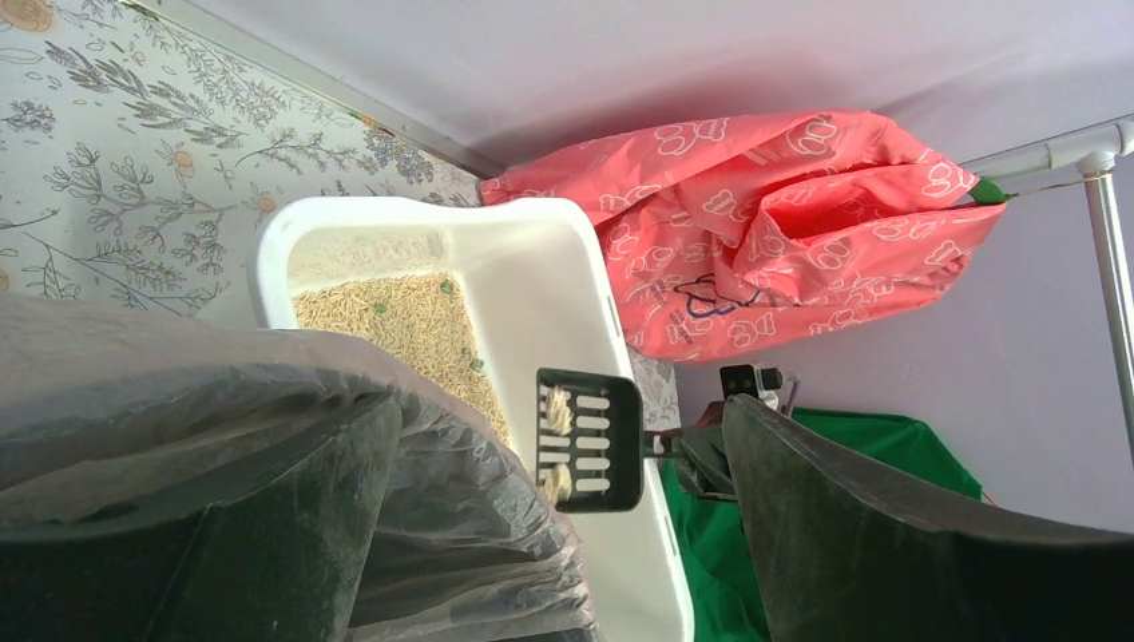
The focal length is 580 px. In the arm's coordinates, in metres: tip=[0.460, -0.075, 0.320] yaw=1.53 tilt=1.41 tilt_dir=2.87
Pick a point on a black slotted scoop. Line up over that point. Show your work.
Black slotted scoop: at (601, 451)
Spot straight below the gripper: (465, 418)
Offset right in the image ≈ 0.246 m
Offset up in the image ≈ 0.044 m (as if seen from straight overhead; perspective puts the point's pixel below the landing spot)
Image right, in the arm's axes = (cos(yaw), sin(yaw)) = (cos(1.53), sin(1.53)) = (0.041, 0.999)
Image up, in the arm's axes = (-sin(yaw), cos(yaw)) = (-0.999, 0.041)
Move = offset right * image right + offset up * image up = 0.246 * (0.041, 0.999) + 0.044 * (-0.999, 0.041) = (-0.034, 0.248) m
Goal = tip + move = (0.460, -0.075) + (-0.034, 0.248) = (0.426, 0.173) m
Length of the move = sqrt((-0.034)^2 + 0.248^2) = 0.250 m
Lined up before moving (within 0.02 m)? 0.250 >= 0.02, so no
